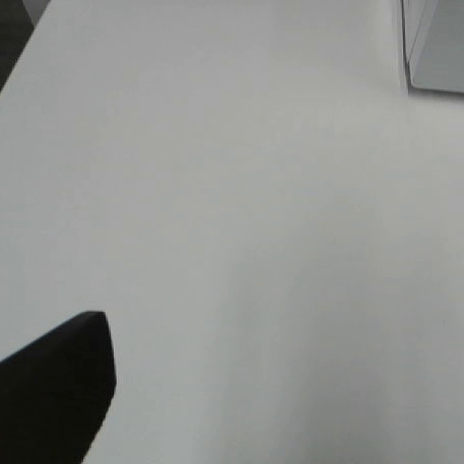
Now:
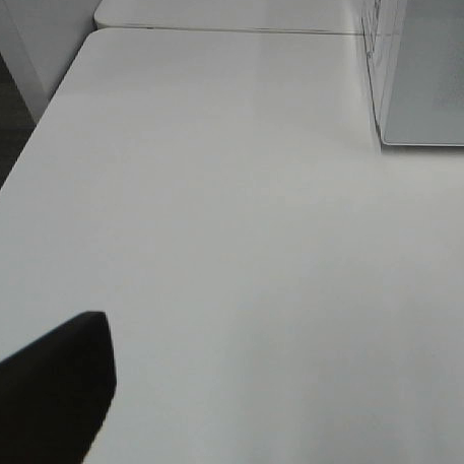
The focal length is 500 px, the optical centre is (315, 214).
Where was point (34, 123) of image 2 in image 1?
[31, 24]
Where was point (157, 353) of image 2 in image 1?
[159, 295]
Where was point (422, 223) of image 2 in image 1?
[445, 179]
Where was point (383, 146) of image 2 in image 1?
[411, 89]
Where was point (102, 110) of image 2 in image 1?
[105, 18]
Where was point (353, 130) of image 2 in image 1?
[380, 67]
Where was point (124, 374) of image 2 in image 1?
[124, 313]
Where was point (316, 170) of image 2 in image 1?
[336, 109]
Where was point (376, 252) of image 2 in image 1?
[393, 206]
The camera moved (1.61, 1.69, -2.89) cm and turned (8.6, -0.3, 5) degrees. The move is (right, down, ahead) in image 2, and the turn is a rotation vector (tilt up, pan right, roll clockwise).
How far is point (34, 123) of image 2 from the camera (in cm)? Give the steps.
Match in image 1: (31, 24)
Lens distortion: small
Corrected for the turn = (31, 24) rotated by (-8.6, 0.3, -5) degrees = (34, 130)
Parallax in y = 130 - 123 = 7 px, too small to triangulate
Depth: about 60.4 cm
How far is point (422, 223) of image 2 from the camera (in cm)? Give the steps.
Match in image 1: (445, 179)
Lens distortion: small
Corrected for the turn = (445, 179) rotated by (-8.6, 0.3, -5) degrees = (447, 243)
Parallax in x = 447 - 422 = 25 px
Pixels from centre = 447 - 315 = 132 px
Depth = (focal length * move right - pixels from centre * move ahead) / parallax = (500 * 1.61 - 132 * (-2.89)) / 25 = (805 - (-381.48)) / 25 = 1186.48 / 25 = 47.5 cm
